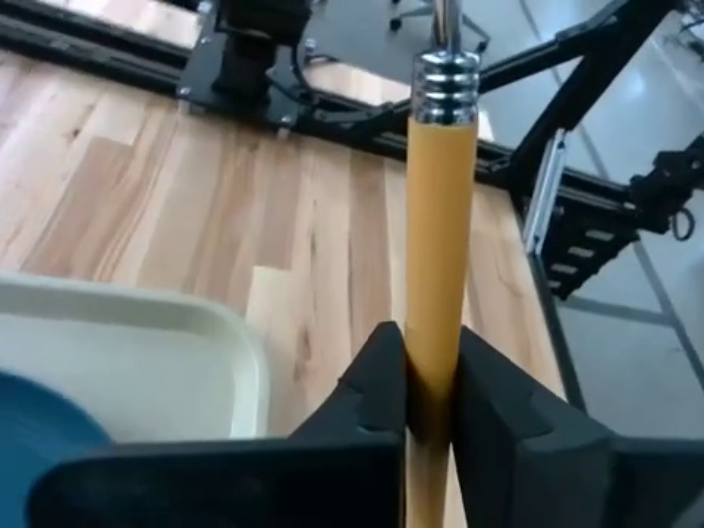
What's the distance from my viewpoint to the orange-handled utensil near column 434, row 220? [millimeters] 79 mm
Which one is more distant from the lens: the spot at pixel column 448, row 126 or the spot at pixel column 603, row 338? the spot at pixel column 603, row 338
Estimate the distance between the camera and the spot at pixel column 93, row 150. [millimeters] 464 mm
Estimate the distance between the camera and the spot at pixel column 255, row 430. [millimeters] 347 mm
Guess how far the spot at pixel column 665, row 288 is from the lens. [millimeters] 2133 mm
